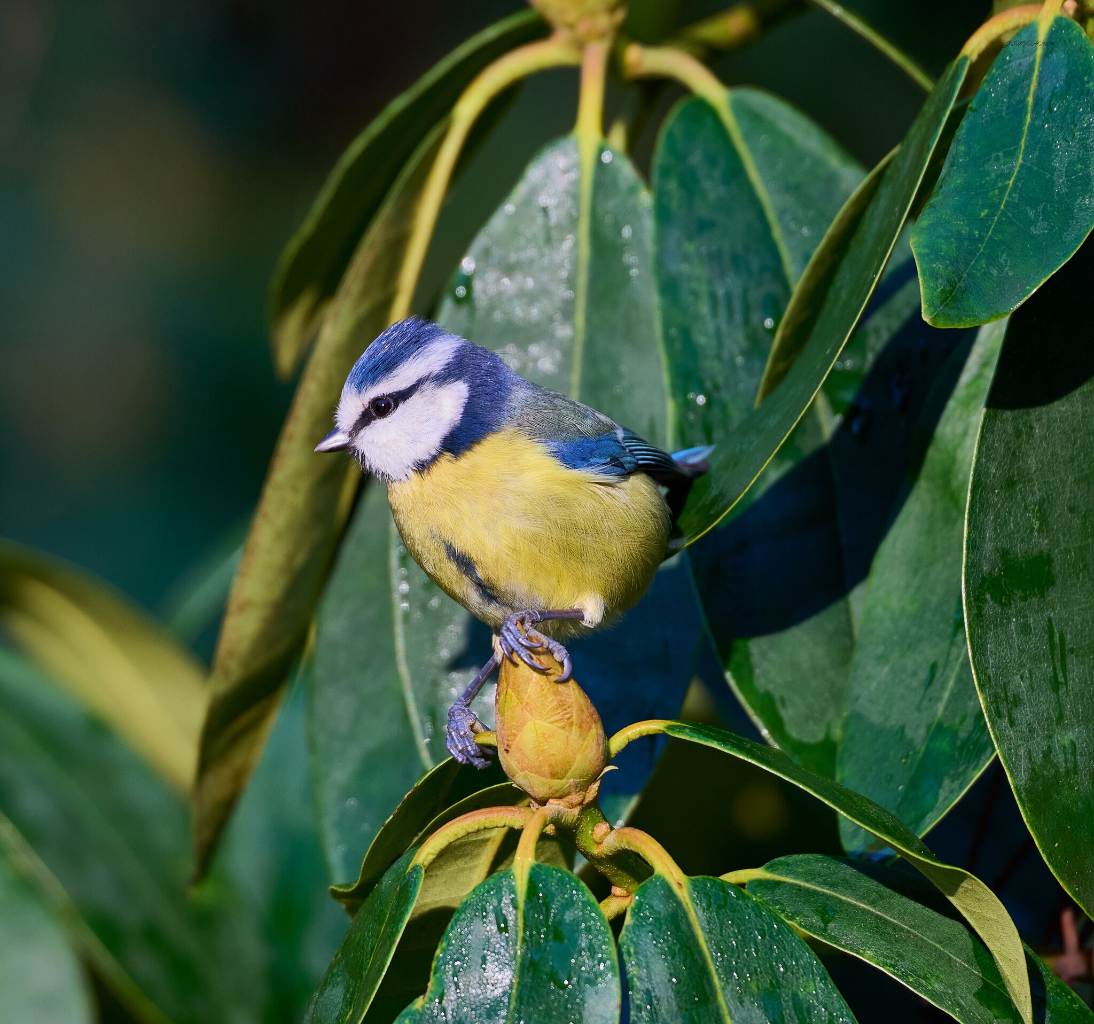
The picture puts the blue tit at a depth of 314 millimeters.
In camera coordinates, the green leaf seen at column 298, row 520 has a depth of 317 millimeters.
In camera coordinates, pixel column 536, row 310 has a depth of 336 millimeters.
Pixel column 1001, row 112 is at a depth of 255 millimeters.
